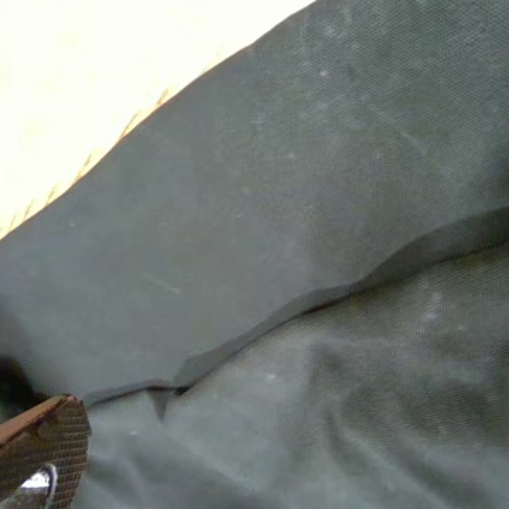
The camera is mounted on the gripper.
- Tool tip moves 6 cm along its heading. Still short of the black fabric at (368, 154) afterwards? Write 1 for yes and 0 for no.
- 1
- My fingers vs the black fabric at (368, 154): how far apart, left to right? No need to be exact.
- Right: 2 cm
